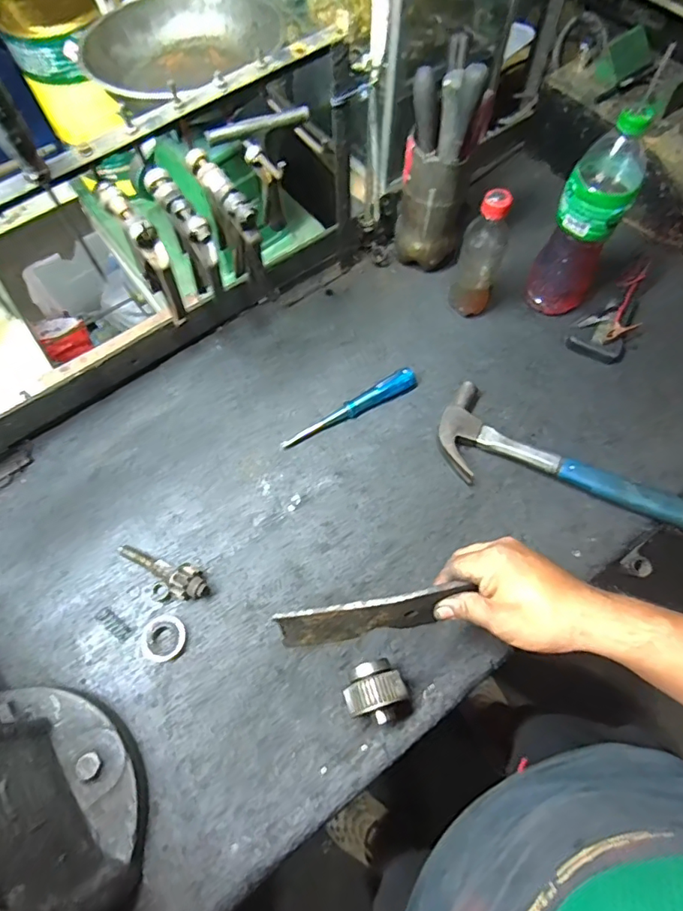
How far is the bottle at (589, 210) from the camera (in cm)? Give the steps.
Opposite edges: (645, 104), (538, 312)
Physical span across the view ≈ 29.4 cm
Span in the image = √((645 - 538)² + (312 - 104)²) = 234 px
Focal length ≈ 510 px
Depth = focal length × physical span / span in the image = 510 × 29.4 / 234 = 64.1 cm
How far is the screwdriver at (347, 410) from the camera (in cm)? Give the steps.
Opposite edges: (281, 443), (416, 376)
Physical span across the view ≈ 20.6 cm
Span in the image = √((416 - 281)² + (443 - 376)²) = 151 px
Depth = focal length × physical span / span in the image = 510 × 20.6 / 151 = 69.6 cm
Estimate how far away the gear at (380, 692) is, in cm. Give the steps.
Opposite edges: (342, 692), (409, 692)
Physical span across the view ≈ 7.0 cm
Span in the image = 409 - 342 = 67 px
Depth = focal length × physical span / span in the image = 510 × 7.0 / 67 = 53.3 cm
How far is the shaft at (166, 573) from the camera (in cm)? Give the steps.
Opposite edges: (120, 556), (208, 583)
Physical span across the view ≈ 11.0 cm
Span in the image = √((208 - 120)² + (583 - 556)²) = 92 px
Depth = focal length × physical span / span in the image = 510 × 11.0 / 92 = 61.0 cm
